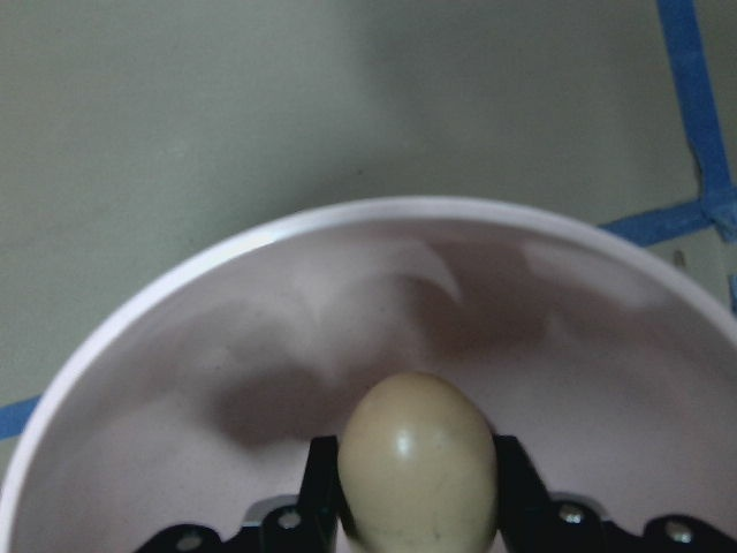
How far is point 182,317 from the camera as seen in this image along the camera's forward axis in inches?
5.97

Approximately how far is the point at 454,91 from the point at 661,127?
0.060 metres

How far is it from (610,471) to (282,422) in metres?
0.098

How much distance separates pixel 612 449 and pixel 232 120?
0.145 metres

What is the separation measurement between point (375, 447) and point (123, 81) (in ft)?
0.395

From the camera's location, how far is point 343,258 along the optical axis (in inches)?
5.81

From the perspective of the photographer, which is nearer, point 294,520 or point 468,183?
point 294,520

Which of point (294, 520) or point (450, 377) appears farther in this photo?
point (450, 377)

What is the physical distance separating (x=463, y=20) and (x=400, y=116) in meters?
0.031

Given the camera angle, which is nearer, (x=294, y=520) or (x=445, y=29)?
(x=294, y=520)

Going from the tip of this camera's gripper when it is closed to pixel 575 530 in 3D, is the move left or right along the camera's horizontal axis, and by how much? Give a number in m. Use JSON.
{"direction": "right", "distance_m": 0.029}

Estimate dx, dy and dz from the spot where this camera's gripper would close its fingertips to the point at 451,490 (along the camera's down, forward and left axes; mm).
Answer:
(-6, -31, -7)

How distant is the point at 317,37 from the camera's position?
0.479ft

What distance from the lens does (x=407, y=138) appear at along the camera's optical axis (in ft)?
0.493

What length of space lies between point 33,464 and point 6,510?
14 millimetres

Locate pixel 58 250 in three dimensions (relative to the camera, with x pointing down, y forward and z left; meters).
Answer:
(-0.007, 0.154, 0.092)

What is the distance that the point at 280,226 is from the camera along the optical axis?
0.502 ft

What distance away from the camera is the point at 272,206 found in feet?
0.502

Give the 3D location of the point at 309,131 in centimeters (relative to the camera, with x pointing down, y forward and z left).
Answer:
(-4.0, 15.0, 1.8)

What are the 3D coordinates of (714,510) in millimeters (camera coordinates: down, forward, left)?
(73, 163, -105)

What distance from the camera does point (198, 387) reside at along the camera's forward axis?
152 mm

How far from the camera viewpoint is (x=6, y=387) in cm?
16.1

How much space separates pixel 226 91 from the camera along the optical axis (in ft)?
0.486

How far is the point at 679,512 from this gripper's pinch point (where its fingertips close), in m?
0.083
